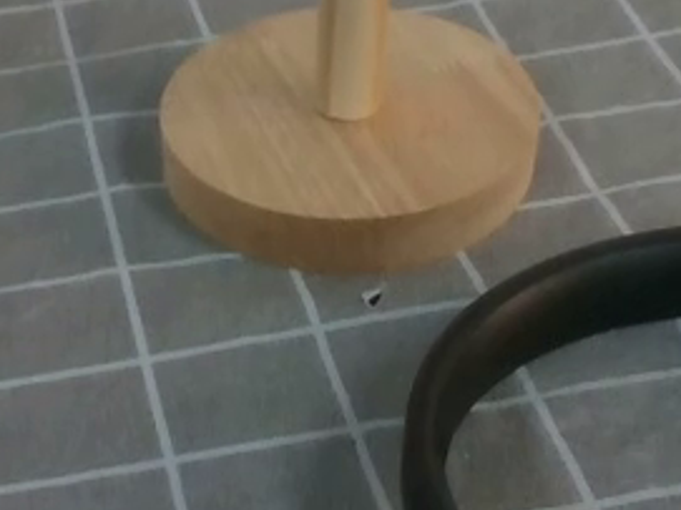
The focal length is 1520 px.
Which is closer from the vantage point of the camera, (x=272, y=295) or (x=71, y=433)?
(x=71, y=433)

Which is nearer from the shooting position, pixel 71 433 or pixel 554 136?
pixel 71 433

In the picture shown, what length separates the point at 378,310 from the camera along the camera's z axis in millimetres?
429

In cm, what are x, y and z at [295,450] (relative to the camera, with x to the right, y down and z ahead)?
(-1.1, 5.0, 38.7)

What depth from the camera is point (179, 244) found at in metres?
0.45

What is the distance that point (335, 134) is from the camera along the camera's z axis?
46.1 cm

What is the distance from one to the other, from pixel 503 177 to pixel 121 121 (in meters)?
0.13

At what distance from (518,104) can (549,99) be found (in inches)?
1.62

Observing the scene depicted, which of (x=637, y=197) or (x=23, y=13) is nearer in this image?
(x=637, y=197)

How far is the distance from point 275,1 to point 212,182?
13.6 cm

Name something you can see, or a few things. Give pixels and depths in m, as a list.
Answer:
- headband (624, 285): 0.418 m

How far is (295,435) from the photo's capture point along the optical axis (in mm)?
391

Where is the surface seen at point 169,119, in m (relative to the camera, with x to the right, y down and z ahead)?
(-0.052, -0.042, 0.469)

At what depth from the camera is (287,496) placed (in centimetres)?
37.5

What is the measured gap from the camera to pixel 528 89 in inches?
19.05

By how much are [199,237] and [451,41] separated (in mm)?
110

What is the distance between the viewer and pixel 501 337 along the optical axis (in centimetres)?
39.9

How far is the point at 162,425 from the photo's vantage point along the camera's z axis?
15.49 inches
